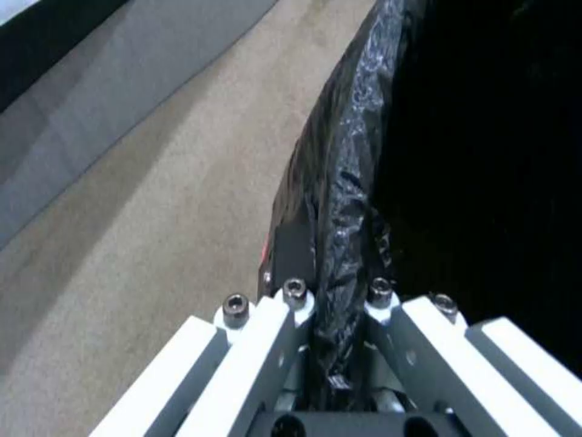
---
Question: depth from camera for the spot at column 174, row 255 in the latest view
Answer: Close to 498 millimetres.

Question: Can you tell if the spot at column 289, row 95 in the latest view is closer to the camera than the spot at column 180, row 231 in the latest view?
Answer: No

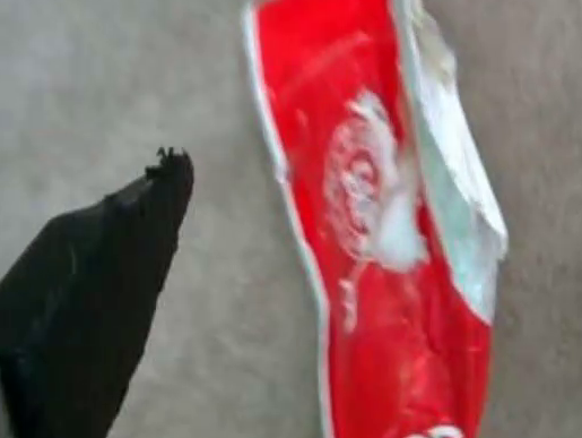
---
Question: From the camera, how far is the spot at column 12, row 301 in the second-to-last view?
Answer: It's 445 millimetres away.

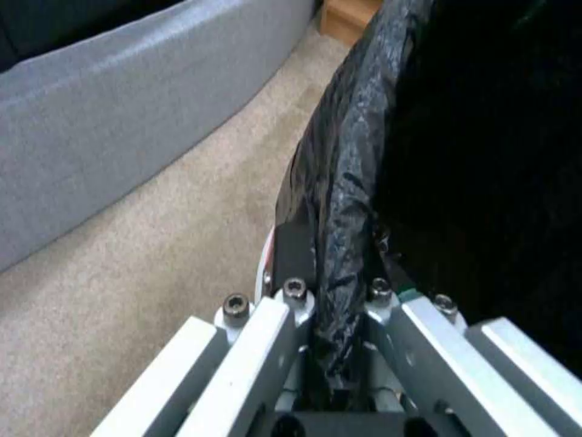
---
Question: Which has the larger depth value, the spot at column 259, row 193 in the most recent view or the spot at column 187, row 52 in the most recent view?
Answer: I think the spot at column 259, row 193 in the most recent view.

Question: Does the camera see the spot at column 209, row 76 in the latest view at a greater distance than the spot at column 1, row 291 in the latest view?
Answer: Yes

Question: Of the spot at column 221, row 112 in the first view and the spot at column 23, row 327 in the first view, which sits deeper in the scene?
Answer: The farther one is the spot at column 221, row 112 in the first view.

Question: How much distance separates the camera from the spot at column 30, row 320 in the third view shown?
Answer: About 380 millimetres from the camera.

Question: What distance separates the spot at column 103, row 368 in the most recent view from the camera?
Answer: Estimated at 365 millimetres.

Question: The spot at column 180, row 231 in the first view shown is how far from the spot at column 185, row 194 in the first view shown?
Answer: Best guess: 59 millimetres.

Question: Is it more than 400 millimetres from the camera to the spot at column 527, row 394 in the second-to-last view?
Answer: No

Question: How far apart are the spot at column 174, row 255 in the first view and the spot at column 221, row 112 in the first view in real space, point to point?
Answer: Roughly 269 millimetres in a straight line.

